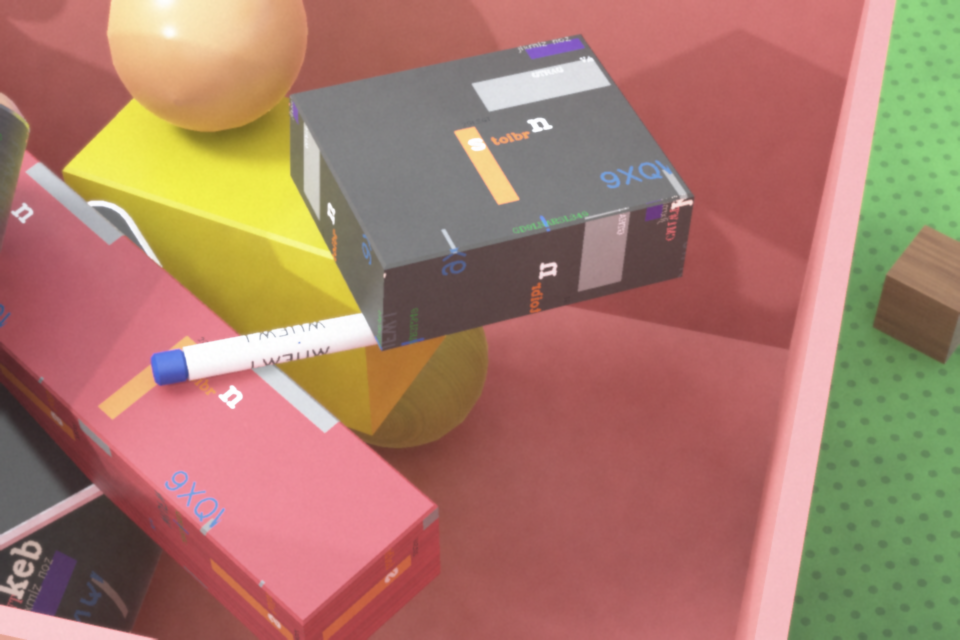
The picture puts the box at [486, 189] at a depth of 58.5 cm.
Measured from the camera, the pen at [261, 349] is 58.5 cm away.
The vector from the pen at [261, 349] to the surface at [288, 279] has a length of 6.1 cm.
